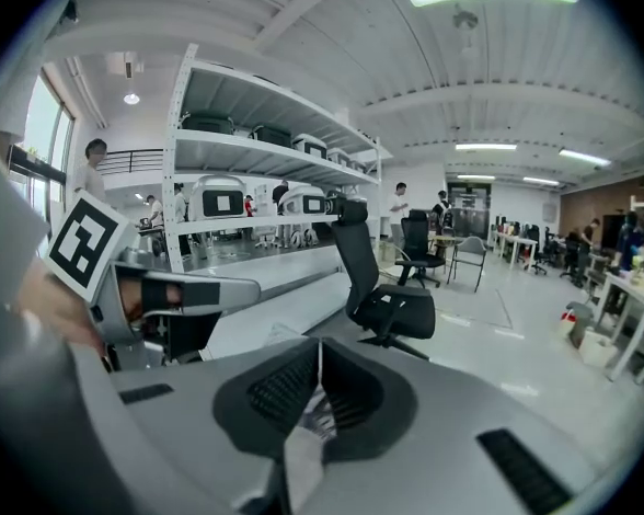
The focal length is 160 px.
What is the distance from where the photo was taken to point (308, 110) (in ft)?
3.210

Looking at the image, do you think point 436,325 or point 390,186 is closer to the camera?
point 436,325

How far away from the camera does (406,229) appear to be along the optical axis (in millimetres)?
2312

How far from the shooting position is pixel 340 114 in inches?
76.90

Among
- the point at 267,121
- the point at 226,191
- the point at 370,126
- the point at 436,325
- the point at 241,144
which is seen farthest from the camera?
the point at 370,126

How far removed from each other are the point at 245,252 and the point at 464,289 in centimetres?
419.4

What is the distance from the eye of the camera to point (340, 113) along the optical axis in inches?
76.79

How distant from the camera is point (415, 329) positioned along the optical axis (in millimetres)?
791

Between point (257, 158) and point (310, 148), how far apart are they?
42.2cm

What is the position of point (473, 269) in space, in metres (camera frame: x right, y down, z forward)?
(3.081, 0.250, 2.675)

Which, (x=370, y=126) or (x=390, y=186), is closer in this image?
(x=370, y=126)

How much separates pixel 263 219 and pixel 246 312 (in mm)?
968

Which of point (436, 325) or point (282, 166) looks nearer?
point (282, 166)

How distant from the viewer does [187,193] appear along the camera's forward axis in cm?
471.7

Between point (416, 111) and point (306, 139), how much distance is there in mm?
2478

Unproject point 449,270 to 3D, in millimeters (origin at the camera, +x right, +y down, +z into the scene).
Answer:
(2457, 253, 2735)

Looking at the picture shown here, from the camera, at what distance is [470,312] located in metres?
1.486

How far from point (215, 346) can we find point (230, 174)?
1320 mm

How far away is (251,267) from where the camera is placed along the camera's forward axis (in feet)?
4.009

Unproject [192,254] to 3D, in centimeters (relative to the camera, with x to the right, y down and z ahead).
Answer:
(-298.4, -5.1, 325.3)

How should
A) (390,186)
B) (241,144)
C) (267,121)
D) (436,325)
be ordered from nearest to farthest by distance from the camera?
(241,144)
(267,121)
(436,325)
(390,186)

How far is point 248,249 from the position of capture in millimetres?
3873

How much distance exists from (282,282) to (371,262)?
0.659 metres
